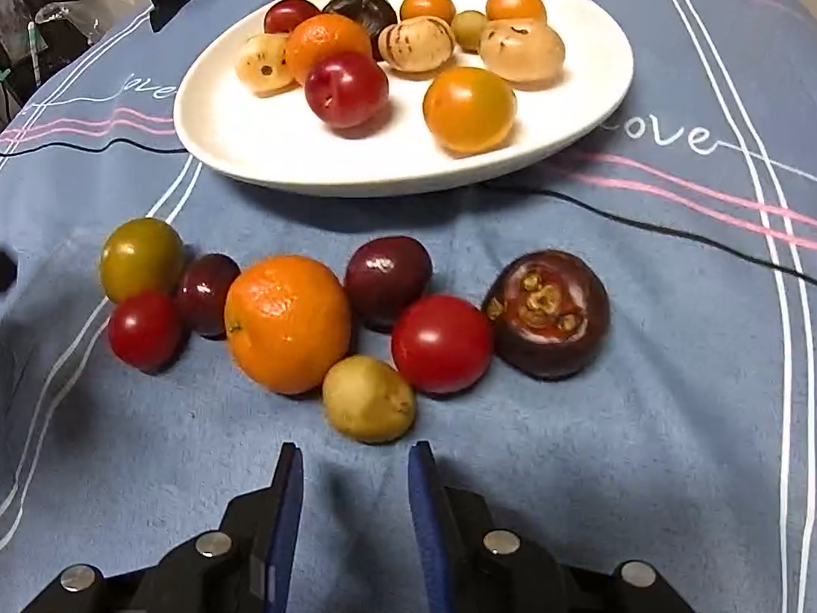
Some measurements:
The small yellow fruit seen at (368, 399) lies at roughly 0.13 m from the camera.
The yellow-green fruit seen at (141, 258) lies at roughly 0.17 m from the camera.
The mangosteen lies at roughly 0.13 m from the camera.
